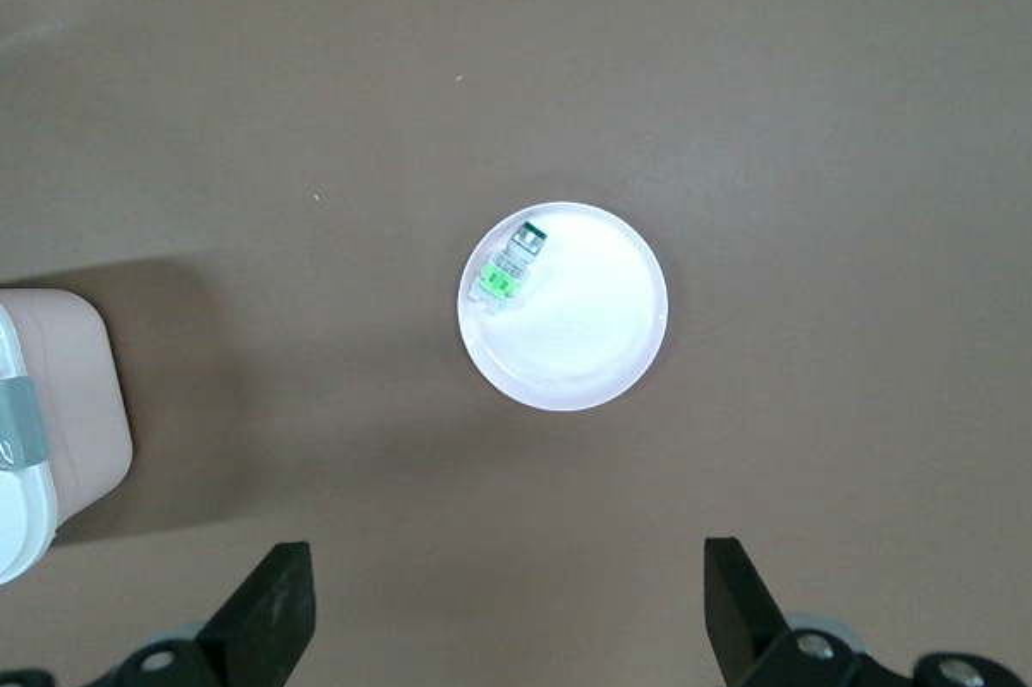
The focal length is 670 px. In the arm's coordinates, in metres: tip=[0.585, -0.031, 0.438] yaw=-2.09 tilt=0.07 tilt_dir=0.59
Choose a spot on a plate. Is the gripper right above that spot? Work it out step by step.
Plate: pixel (577, 334)
Where the gripper would land: (567, 334)
Offset right in the picture ≈ 0.009 m
Offset up in the picture ≈ 0.000 m
Picture right, in the arm's axes = (cos(yaw), sin(yaw)) = (cos(-2.09), sin(-2.09)) = (-0.496, -0.868)
Picture up, in the arm's axes = (-sin(yaw), cos(yaw)) = (0.868, -0.496)
Move = offset right · picture right + offset up · picture up = 0.009 · (-0.496, -0.868) + 0.000 · (0.868, -0.496) = (-0.004, -0.008) m
Target = tip + move = (0.585, -0.031) + (-0.004, -0.008) = (0.581, -0.039) m
Length of the move = √((-0.004)² + (-0.008)²) = 0.009 m
Lined up (within 0.02 m)? 0.009 < 0.02, so yes
